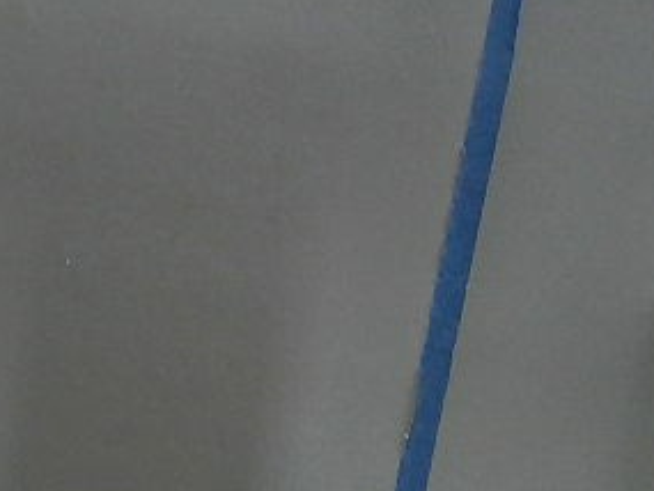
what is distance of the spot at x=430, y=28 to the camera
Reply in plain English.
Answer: The camera sees the spot at x=430, y=28 at a depth of 34.1 centimeters.
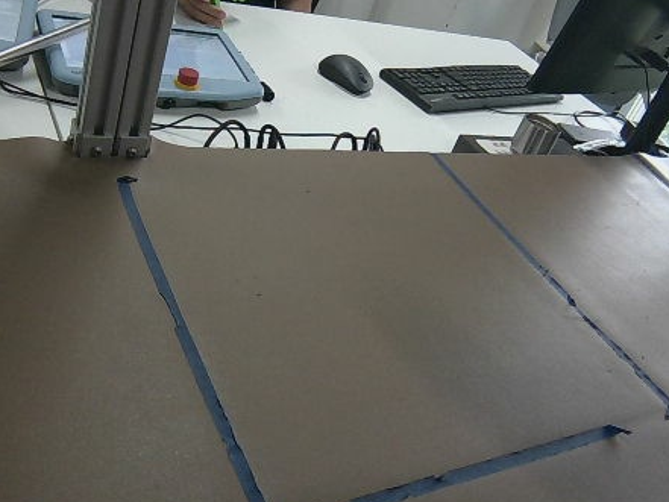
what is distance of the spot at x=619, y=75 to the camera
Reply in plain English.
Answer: The camera sees the spot at x=619, y=75 at a depth of 117.8 centimeters.
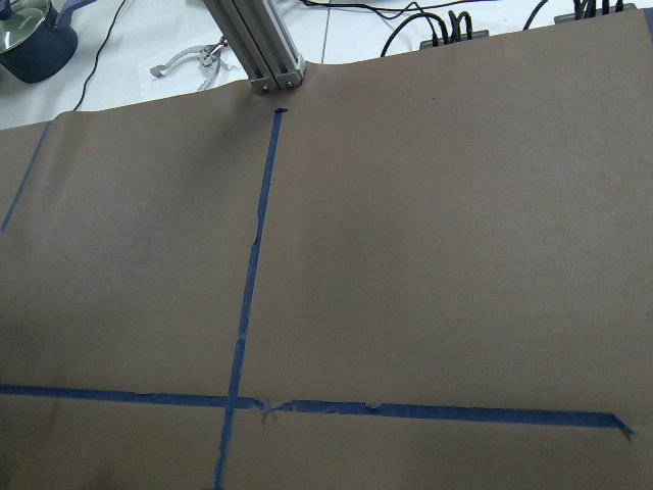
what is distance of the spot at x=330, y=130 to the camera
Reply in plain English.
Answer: The camera sees the spot at x=330, y=130 at a depth of 53.6 centimeters.
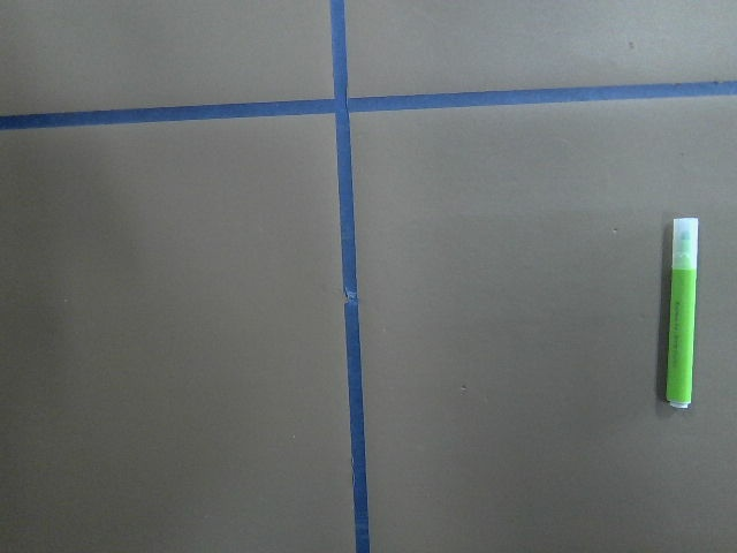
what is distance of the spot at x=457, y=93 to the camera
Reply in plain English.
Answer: The camera sees the spot at x=457, y=93 at a depth of 37.8 centimeters.
